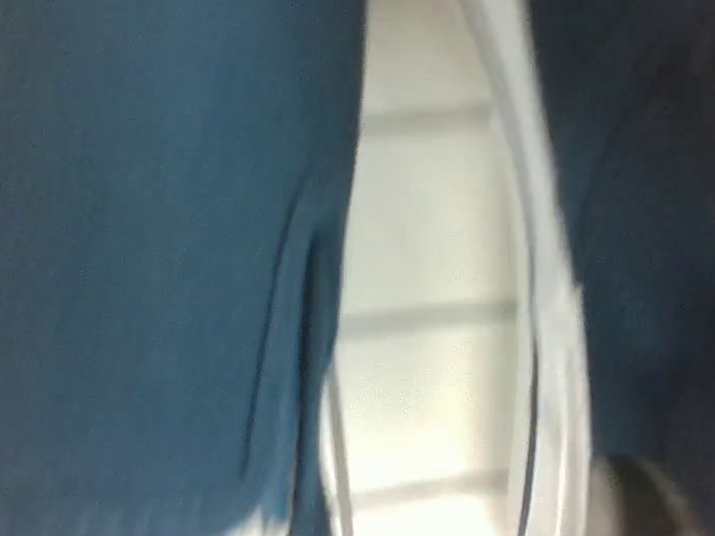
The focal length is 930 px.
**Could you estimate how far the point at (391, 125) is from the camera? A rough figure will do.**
Approximately 7 inches.

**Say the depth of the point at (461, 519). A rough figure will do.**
8 inches or so.

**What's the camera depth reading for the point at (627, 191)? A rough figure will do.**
I'd say 6 inches.

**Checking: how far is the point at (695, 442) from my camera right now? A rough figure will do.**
Close to 6 inches.

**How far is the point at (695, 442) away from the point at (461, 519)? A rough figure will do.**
They're about 2 inches apart.

